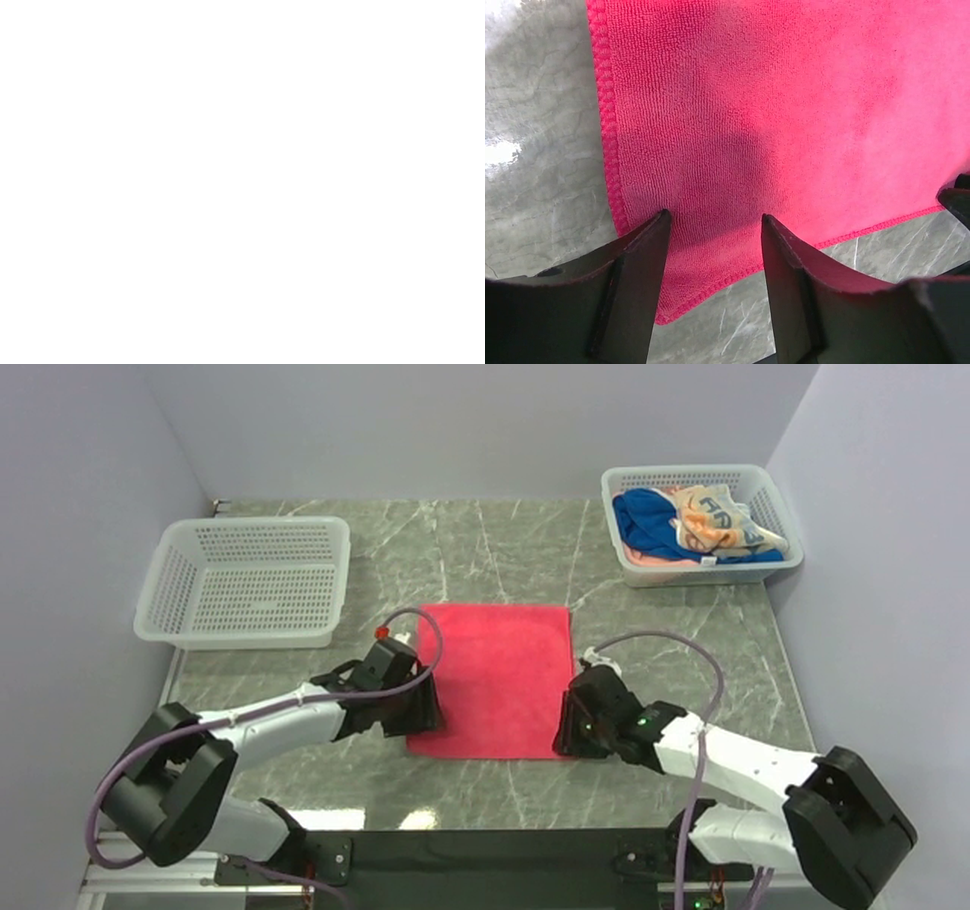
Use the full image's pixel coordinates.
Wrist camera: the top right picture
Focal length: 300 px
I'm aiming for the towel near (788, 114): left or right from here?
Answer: right
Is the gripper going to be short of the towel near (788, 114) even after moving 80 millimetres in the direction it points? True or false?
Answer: false
